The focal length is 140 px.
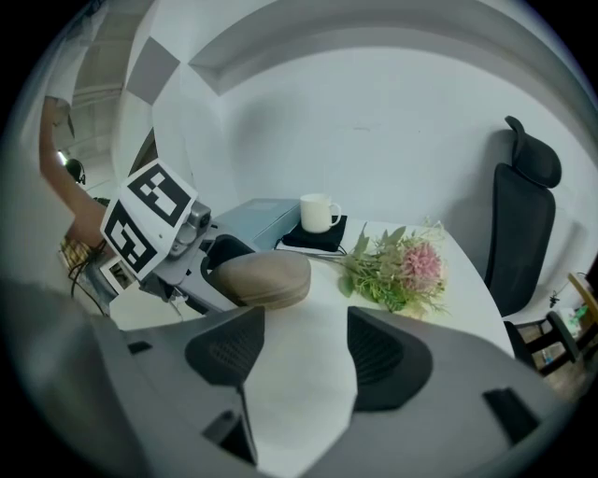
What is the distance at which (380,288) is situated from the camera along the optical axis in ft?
0.573

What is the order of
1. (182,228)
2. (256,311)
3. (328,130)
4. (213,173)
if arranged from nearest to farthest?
(256,311), (182,228), (328,130), (213,173)

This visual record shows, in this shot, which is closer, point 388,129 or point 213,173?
point 388,129

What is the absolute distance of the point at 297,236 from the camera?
35.5cm

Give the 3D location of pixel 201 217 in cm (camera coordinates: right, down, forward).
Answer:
(-11.4, -2.3, 13.8)

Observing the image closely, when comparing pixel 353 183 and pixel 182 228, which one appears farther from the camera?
pixel 353 183

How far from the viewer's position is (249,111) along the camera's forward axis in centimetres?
42.6

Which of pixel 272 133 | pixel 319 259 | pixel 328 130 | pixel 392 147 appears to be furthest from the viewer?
pixel 272 133

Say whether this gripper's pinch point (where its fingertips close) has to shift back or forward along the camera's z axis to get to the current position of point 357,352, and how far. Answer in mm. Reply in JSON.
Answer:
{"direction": "back", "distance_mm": 33}

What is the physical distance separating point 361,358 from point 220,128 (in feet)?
2.664

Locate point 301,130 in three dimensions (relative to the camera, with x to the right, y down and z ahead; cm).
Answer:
(-0.5, -37.0, 41.3)

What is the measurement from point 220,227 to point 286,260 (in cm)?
11.3

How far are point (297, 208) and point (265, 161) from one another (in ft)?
0.854

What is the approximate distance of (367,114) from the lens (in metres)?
0.321

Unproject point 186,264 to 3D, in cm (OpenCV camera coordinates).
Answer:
(-11.9, 2.7, 11.9)

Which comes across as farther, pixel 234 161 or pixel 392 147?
pixel 234 161

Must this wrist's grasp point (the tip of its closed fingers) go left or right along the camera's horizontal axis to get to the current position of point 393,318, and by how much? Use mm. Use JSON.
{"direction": "right", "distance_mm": 57}

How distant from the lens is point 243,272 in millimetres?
158

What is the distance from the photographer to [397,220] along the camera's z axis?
439 millimetres

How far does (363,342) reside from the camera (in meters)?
0.070

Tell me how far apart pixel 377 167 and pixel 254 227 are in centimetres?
40.8

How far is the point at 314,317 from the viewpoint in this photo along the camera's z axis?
0.185 meters

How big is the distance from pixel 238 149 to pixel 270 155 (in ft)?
0.557

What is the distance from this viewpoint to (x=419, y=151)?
0.316 m

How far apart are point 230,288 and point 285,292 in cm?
7.1

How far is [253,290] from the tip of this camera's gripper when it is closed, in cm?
6.3

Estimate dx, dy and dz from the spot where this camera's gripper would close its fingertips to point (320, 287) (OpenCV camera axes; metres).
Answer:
(0.037, 0.031, 0.127)
